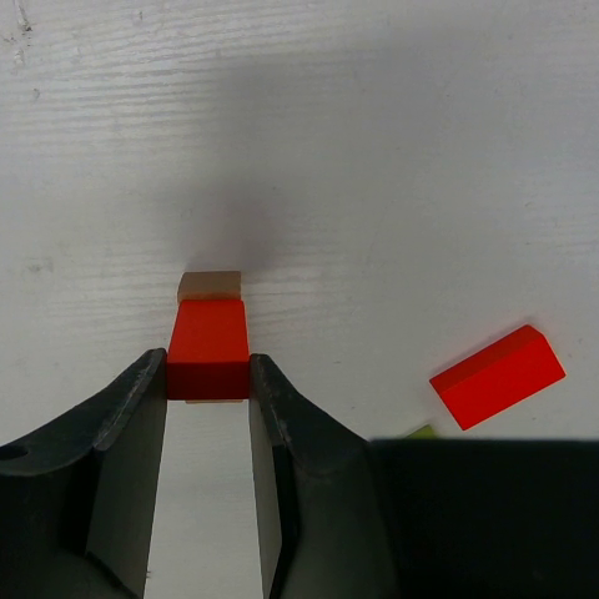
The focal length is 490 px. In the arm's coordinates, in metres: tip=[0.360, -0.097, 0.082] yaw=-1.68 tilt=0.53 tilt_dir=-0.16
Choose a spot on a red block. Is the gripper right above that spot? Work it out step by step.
Red block: at (516, 367)
Going straight down, the gripper lands at: (209, 362)
Error right in the picture ≈ 0.132 m
Error up in the picture ≈ -0.028 m
Picture right, in the arm's axes = (cos(yaw), sin(yaw)) = (cos(-1.68), sin(-1.68)) = (-0.109, -0.994)
Picture up, in the arm's axes = (-sin(yaw), cos(yaw)) = (0.994, -0.109)
Move = error right × picture right + error up × picture up = 0.132 × (-0.109, -0.994) + (-0.028) × (0.994, -0.109) = (-0.042, -0.128) m
New position = tip + move = (0.360, -0.097) + (-0.042, -0.128) = (0.318, -0.225) m
Length of the move = √((-0.042)² + (-0.128)²) = 0.135 m
Lined up (within 0.02 m)? 0.135 ≥ 0.02, so no
